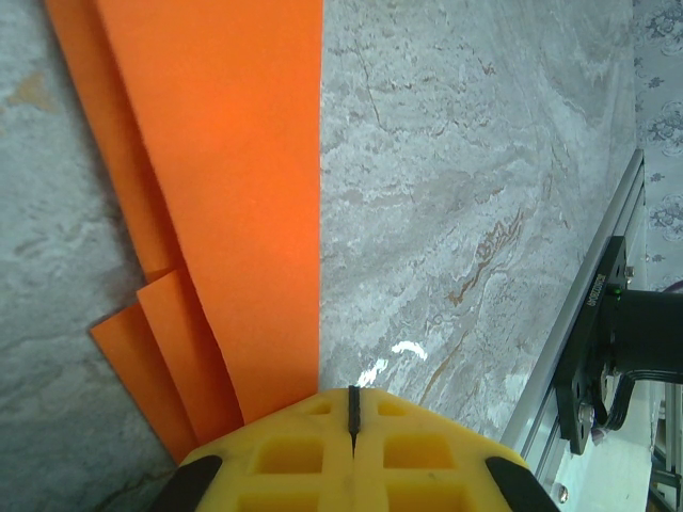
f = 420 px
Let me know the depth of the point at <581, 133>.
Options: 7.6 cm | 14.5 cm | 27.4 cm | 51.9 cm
27.4 cm
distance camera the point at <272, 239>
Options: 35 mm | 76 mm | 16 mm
76 mm
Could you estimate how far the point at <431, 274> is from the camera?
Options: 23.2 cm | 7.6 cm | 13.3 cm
13.3 cm
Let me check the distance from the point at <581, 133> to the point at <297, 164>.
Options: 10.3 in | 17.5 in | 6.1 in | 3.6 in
10.3 in
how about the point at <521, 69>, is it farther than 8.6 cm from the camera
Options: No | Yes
Yes
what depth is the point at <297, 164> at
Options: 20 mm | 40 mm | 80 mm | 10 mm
80 mm
